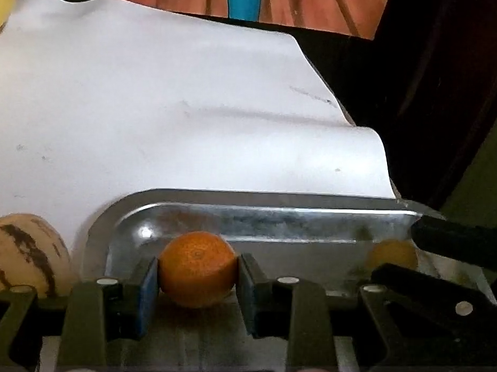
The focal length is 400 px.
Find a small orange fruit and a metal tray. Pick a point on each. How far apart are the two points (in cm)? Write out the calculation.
Small orange fruit: pixel (197, 266), depth ≈ 14.0 cm
Metal tray: pixel (313, 237), depth ≈ 20.0 cm
Difference in the image plane ≈ 6.1 cm
Depth difference = 20.0 − 14.0 = 6.0 cm
Distance = √(difference in the image plane² + depth difference²) = √(6.1² + 6.0²) = 8.6 cm
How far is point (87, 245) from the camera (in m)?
0.170
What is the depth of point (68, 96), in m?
0.278
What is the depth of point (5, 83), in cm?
28.1
